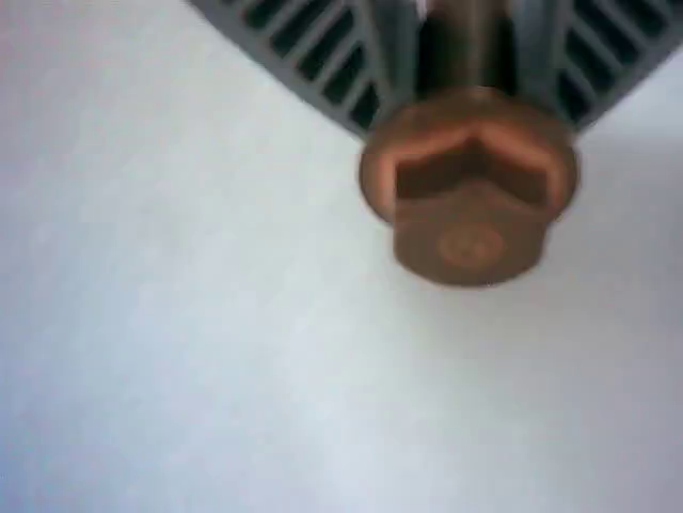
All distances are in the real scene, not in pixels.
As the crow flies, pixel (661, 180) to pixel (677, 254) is 1.1 inches.
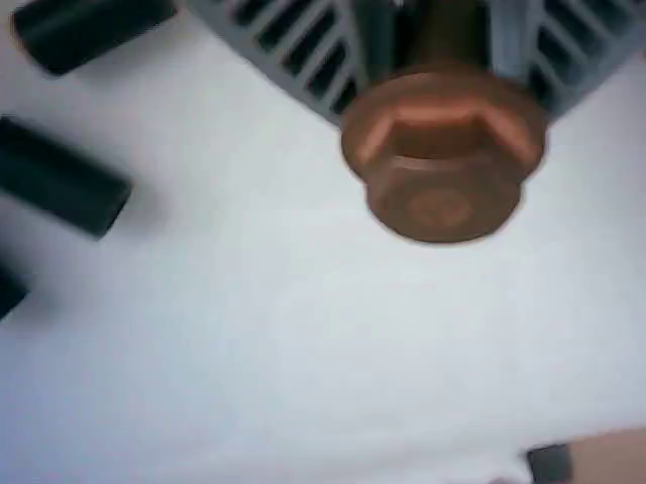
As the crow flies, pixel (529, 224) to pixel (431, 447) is 5.2 inches.
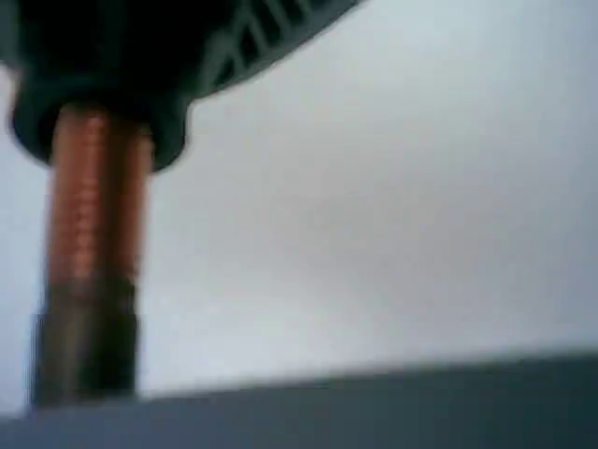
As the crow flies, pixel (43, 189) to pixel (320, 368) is 9.3 inches.
